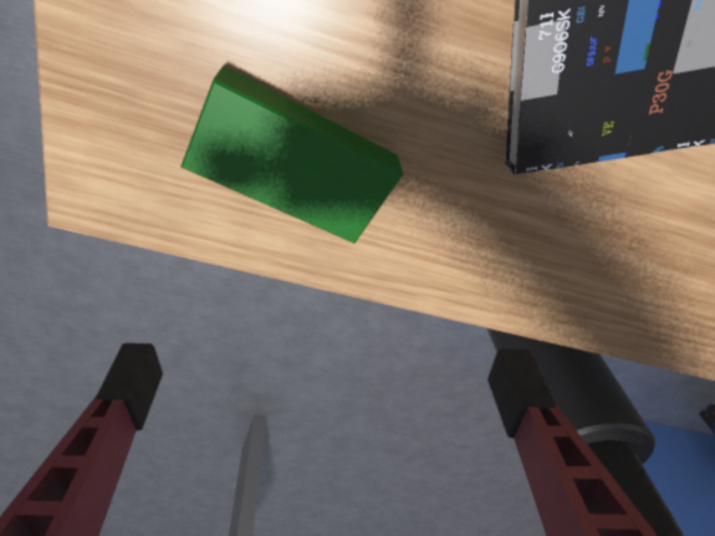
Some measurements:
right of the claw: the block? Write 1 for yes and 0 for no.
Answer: 0
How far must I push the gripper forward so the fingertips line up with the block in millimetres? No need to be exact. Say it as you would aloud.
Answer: One hundred eleven millimetres
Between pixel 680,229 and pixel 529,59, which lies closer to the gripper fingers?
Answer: Pixel 529,59
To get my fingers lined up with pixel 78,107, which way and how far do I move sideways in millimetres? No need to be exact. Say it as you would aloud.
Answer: Left by one hundred twenty-seven millimetres
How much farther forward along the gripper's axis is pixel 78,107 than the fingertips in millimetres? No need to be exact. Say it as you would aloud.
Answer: One hundred thirty-six millimetres
